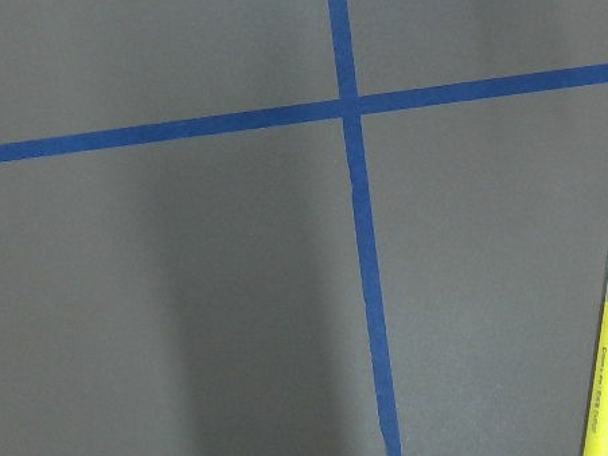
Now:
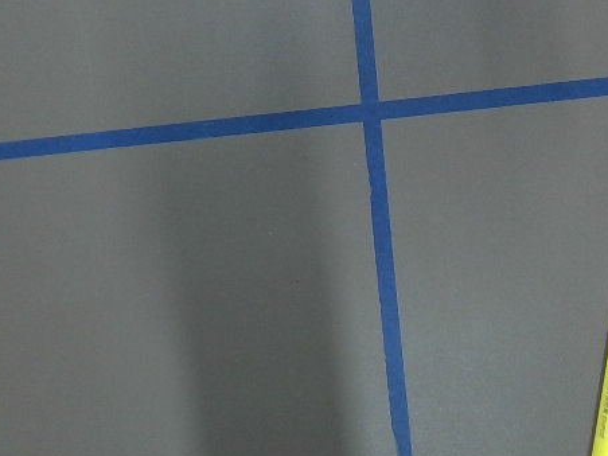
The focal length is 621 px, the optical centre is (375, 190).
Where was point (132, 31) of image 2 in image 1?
[105, 31]
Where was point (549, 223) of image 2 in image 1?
[535, 217]
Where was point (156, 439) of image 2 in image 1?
[144, 442]
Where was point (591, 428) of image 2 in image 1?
[582, 423]
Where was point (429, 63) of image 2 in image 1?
[409, 56]
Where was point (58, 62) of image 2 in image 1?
[32, 65]
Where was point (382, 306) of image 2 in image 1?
[367, 304]
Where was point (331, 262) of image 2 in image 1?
[314, 262]
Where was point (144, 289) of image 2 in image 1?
[127, 293]
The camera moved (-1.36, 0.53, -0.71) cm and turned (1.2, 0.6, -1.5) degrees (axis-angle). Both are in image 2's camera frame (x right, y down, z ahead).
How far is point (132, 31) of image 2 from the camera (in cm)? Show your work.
In image 1: (105, 31)
Lens distortion: small
Corrected for the turn = (105, 31) rotated by (-1.2, -0.6, 1.5) degrees = (103, 37)
Disparity in x = 103 − 132 = -29 px
Pixels from centre = 103 − 375 = -272 px
Depth = (focal length × move right − pixels from centre × move ahead) ÷ disparity = (621 × (-1.36) − (-272) × (-0.71)) ÷ (-29) = (-844.56 − 193.12) ÷ (-29) = -1037.68 ÷ (-29) = 35.8 cm
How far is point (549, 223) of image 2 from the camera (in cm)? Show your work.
In image 1: (535, 217)
Lens distortion: small
Corrected for the turn = (535, 217) rotated by (-1.2, -0.6, 1.5) degrees = (527, 234)
Disparity in x = 527 − 549 = -22 px
Pixels from centre = 527 − 375 = 152 px
Depth = (focal length × move right − pixels from centre × move ahead) ÷ disparity = (621 × (-1.36) − 152 × (-0.71)) ÷ (-22) = (-844.56 − (-107.92)) ÷ (-22) = -736.64 ÷ (-22) = 33.5 cm
